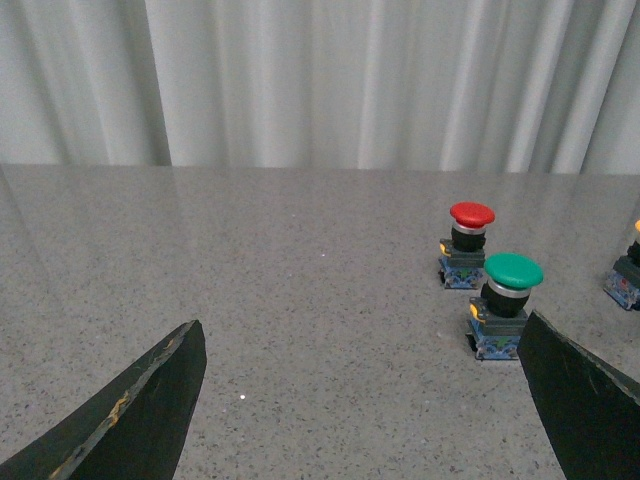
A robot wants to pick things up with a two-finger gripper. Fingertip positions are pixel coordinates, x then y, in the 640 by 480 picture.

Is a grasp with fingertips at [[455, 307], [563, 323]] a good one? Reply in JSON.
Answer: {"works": true}

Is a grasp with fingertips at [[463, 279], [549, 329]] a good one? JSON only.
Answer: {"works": true}

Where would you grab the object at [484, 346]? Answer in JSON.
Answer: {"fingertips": [[461, 289], [549, 315]]}

